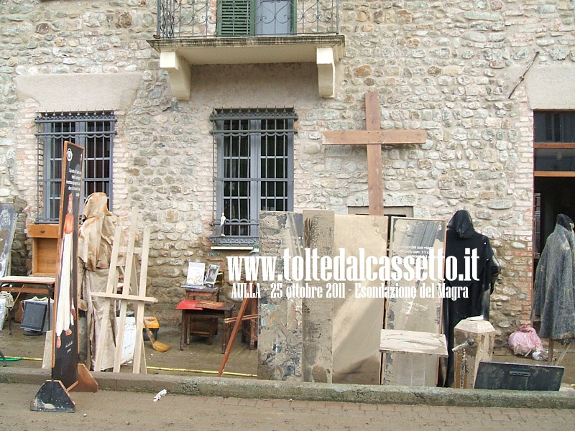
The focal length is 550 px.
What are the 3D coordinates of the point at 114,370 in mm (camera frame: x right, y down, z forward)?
(-1773, 1588, 5609)

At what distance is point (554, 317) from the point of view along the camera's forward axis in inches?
239

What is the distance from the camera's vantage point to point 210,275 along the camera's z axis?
784cm

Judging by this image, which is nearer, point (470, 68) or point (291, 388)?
point (291, 388)

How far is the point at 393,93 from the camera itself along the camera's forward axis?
26.0 ft

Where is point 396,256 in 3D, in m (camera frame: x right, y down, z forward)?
(1.15, 0.43, 5.75)

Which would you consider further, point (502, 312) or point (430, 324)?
point (502, 312)

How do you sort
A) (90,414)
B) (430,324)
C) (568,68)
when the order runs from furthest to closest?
(568,68)
(430,324)
(90,414)

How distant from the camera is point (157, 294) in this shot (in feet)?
27.1

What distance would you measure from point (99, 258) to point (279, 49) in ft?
12.3

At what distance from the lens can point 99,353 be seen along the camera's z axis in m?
5.56

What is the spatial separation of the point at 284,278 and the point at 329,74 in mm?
3524

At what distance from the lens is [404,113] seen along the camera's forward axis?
26.0 ft

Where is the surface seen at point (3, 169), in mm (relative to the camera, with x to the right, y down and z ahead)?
(-4458, -727, 8578)

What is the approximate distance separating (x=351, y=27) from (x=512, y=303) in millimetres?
4578

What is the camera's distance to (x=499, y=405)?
16.0 feet

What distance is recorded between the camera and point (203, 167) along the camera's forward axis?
26.9 feet

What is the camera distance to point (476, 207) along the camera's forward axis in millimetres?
7781

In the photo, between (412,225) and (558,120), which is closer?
(412,225)

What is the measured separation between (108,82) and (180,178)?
1.86 meters

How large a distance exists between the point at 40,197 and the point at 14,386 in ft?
12.7

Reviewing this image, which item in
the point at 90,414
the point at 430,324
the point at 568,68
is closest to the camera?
the point at 90,414

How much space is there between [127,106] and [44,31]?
71.2 inches
